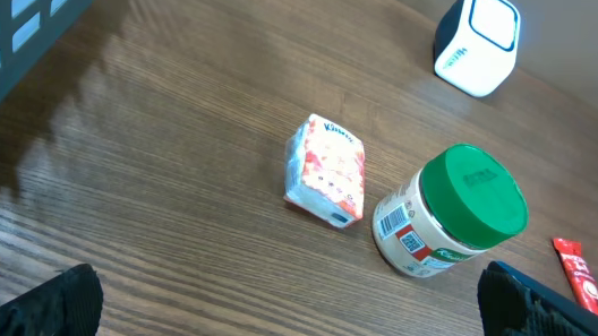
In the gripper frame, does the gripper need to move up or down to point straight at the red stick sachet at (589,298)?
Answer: down
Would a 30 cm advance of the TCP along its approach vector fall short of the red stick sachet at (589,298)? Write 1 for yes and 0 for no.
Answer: 0
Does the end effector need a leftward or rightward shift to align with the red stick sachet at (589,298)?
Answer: right
